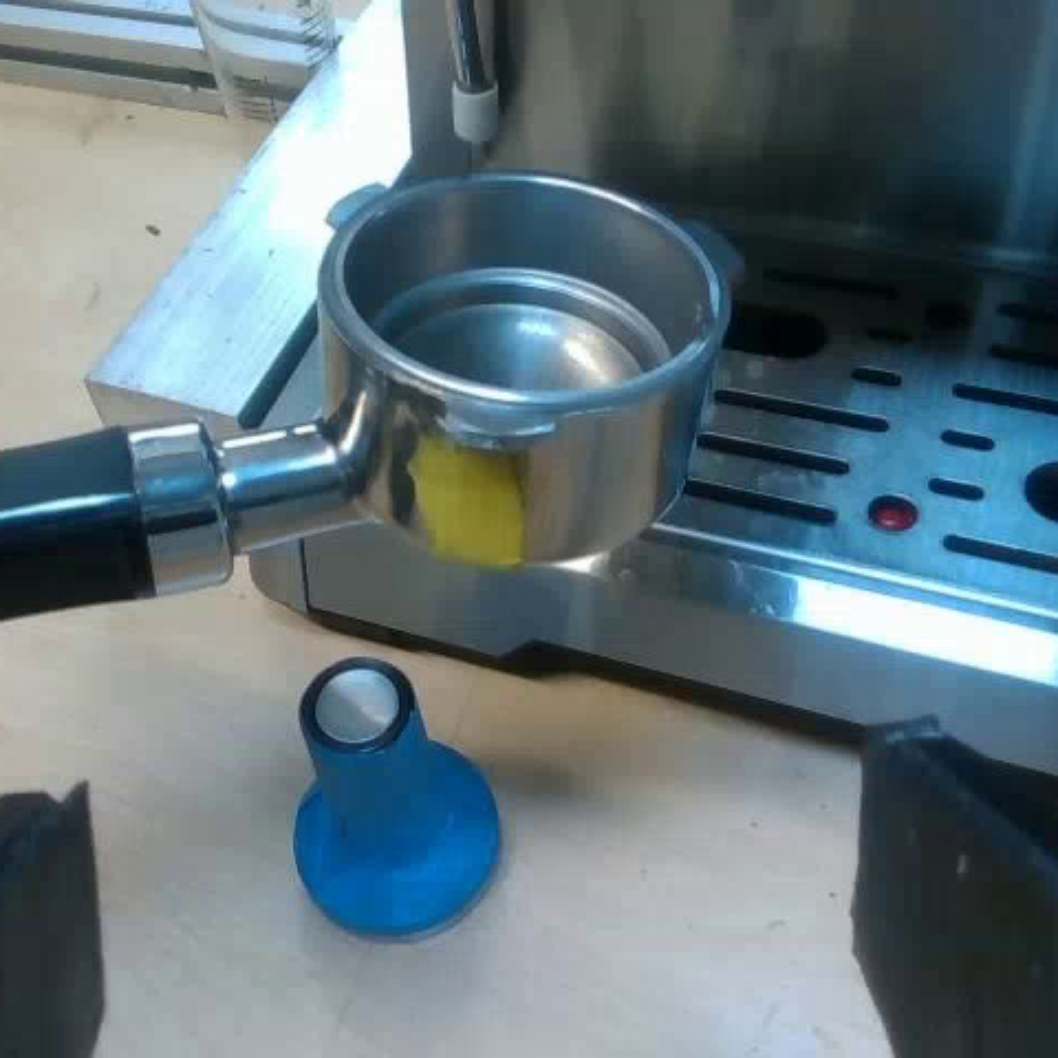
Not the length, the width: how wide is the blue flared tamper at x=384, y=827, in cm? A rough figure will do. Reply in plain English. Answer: The width of the blue flared tamper at x=384, y=827 is 5 centimetres.
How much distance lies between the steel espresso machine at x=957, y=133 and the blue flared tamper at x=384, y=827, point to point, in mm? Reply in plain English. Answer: The distance from the steel espresso machine at x=957, y=133 to the blue flared tamper at x=384, y=827 is 221 millimetres.
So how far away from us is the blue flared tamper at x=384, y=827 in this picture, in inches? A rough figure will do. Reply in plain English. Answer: The blue flared tamper at x=384, y=827 appears at a camera distance of 12 inches.
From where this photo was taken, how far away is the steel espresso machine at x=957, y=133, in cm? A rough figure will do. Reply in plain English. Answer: The camera sees the steel espresso machine at x=957, y=133 at a depth of 34 centimetres.
